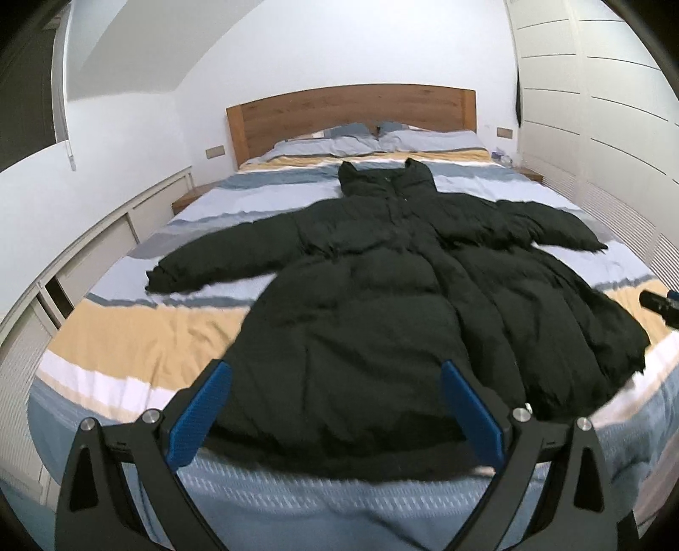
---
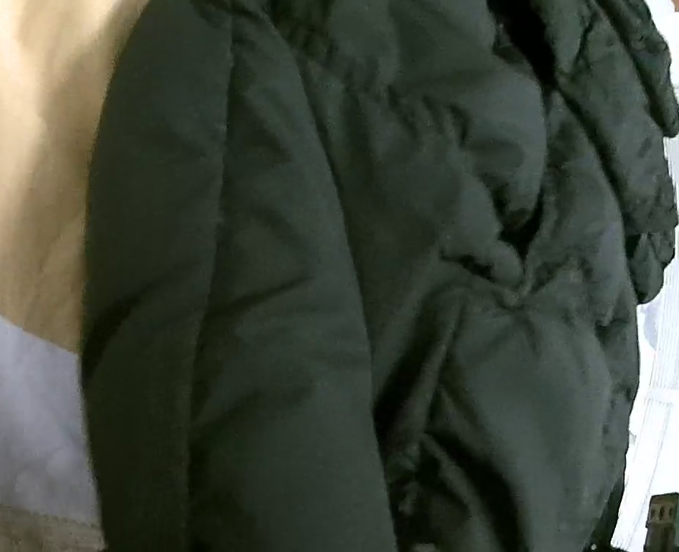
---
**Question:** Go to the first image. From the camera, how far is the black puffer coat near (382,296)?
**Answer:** 27.4 centimetres.

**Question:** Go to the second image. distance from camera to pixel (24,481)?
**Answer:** 10.2 centimetres.

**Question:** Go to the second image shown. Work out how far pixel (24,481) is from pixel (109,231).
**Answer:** 8.3 centimetres.

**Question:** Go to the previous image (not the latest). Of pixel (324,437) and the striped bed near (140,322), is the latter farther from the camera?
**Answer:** Yes.

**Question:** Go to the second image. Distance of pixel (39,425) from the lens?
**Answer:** 10.8 centimetres.

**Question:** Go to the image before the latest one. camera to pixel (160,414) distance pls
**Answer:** 6.3 centimetres.

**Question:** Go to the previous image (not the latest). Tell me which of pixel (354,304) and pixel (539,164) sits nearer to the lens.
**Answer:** Pixel (354,304).

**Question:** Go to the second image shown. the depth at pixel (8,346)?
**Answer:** 10.4 centimetres.

